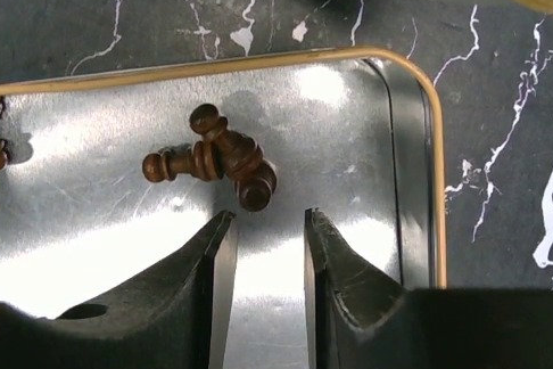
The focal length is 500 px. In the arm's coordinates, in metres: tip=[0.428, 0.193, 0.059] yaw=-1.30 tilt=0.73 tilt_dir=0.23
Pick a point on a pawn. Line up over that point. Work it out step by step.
Pawn: pixel (194, 161)
Where the gripper would land: (267, 201)
Error right in the picture ≈ -0.025 m
Error up in the picture ≈ 0.015 m
Picture right, in the arm's axes = (cos(yaw), sin(yaw)) = (cos(-1.30), sin(-1.30)) = (0.267, -0.964)
Picture up, in the arm's axes = (-sin(yaw), cos(yaw)) = (0.964, 0.267)
Move = error right * picture right + error up * picture up = -0.025 * (0.267, -0.964) + 0.015 * (0.964, 0.267) = (0.008, 0.028) m
New position = tip + move = (0.428, 0.193) + (0.008, 0.028) = (0.436, 0.221) m
Length of the move = sqrt(0.008^2 + 0.028^2) = 0.029 m
Lined up before the move (within 0.02 m)? 0.029 >= 0.02, so no
